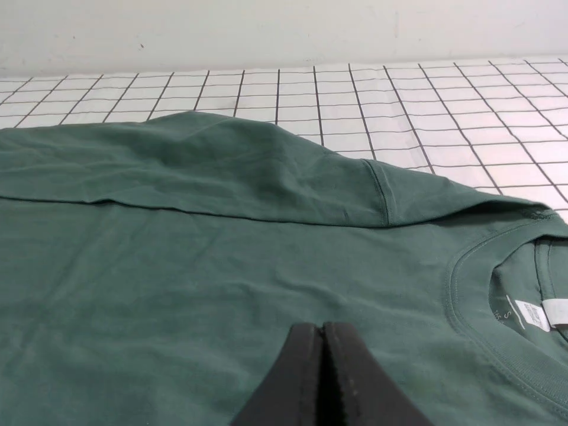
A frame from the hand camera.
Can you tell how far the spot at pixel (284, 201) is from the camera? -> ~44.7 cm
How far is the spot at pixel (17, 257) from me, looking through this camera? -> ~40.3 cm
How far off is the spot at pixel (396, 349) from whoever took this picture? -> ~31.0 cm
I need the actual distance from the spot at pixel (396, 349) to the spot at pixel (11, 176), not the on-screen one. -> ~37.8 cm
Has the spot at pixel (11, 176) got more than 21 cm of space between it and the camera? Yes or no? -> yes
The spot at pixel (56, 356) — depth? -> ~32.3 cm
